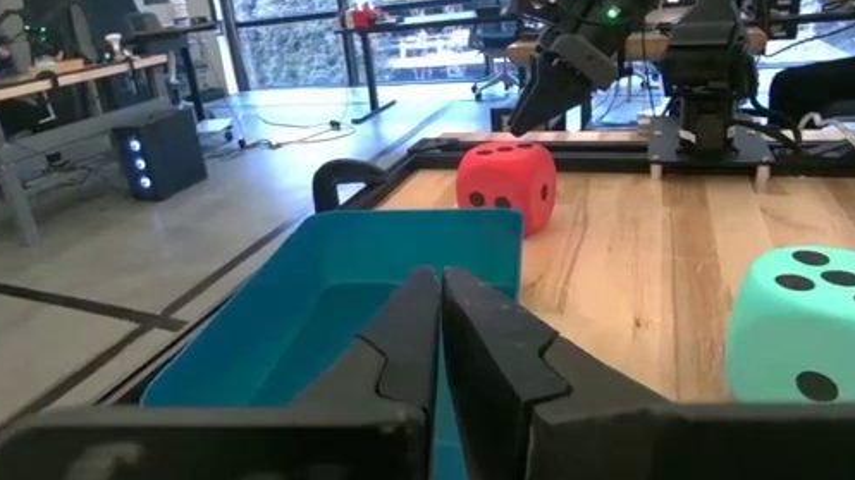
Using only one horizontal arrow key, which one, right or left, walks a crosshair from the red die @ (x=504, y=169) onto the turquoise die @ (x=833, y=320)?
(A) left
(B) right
B
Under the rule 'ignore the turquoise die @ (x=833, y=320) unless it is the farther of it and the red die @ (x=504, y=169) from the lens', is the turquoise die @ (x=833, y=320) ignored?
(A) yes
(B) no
A
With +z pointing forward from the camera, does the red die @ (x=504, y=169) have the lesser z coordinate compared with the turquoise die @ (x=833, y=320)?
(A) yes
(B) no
B
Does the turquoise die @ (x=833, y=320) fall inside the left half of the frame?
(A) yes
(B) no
B
